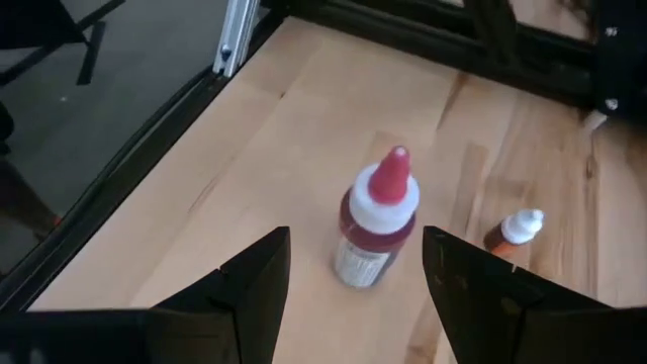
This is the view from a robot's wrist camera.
Question: For someone facing the camera, would it be right to tell them the red-capped food coloring bottle at (376, 228) is on their left compared to the smaller white-capped bottle at (511, 235)?
Answer: no

Question: To stack the smaller white-capped bottle at (511, 235) on top of the red-capped food coloring bottle at (376, 228), which way across the picture must the smaller white-capped bottle at (511, 235) be moved, right or left?
Answer: left

Question: Towing the red-capped food coloring bottle at (376, 228) and the smaller white-capped bottle at (511, 235) away from the lens together, is the smaller white-capped bottle at (511, 235) the trailing one?
Answer: no

Question: Starting at the camera, which would the arm touch after the longer straight move, the smaller white-capped bottle at (511, 235) or the red-capped food coloring bottle at (376, 228)?
Answer: the smaller white-capped bottle

